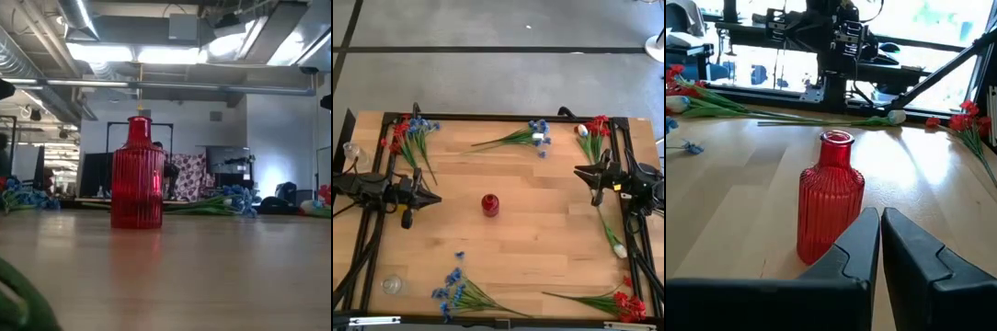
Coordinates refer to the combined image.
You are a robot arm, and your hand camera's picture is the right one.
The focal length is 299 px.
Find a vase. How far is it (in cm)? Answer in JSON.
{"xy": [830, 195], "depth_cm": 25.4}
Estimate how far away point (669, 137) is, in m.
0.501
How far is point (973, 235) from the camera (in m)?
0.370
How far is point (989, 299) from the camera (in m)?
0.038
